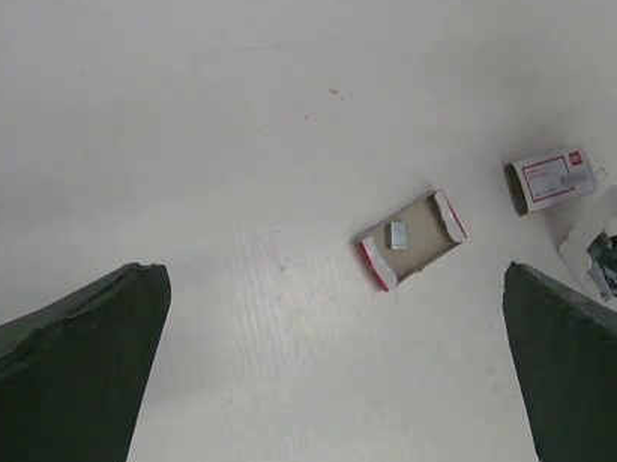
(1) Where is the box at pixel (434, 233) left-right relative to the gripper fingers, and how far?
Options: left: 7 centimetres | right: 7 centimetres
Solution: right: 7 centimetres
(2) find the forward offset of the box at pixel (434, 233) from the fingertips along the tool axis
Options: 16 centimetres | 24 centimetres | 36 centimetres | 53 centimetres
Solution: 16 centimetres
